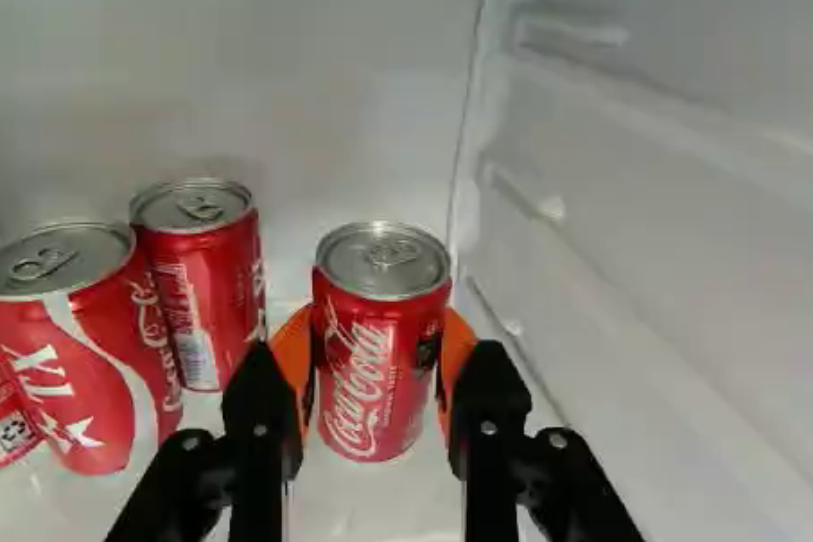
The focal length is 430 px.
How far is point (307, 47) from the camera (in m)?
0.24
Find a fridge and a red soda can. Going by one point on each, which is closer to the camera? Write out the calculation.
Fridge: at (607, 47), depth ~ 18.6 cm
Red soda can: at (69, 316), depth ~ 14.5 cm
Depths: 14.5 < 18.6
Answer: red soda can
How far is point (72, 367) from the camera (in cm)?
15.4
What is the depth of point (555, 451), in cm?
11.9
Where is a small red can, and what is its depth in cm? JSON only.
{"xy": [198, 227], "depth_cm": 18.5}
